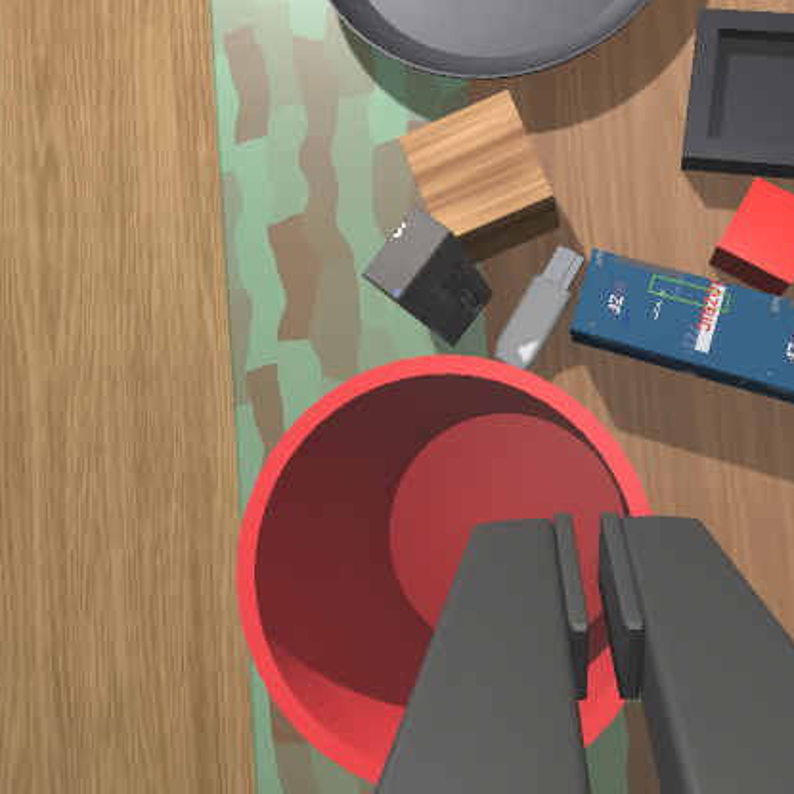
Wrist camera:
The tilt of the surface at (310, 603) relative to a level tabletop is 89°.
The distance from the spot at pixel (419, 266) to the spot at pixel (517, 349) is 4 inches.
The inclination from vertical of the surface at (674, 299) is 90°.
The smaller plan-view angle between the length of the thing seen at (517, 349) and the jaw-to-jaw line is 58°.
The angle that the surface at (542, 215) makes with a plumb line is 0°.
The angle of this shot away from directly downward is 14°.
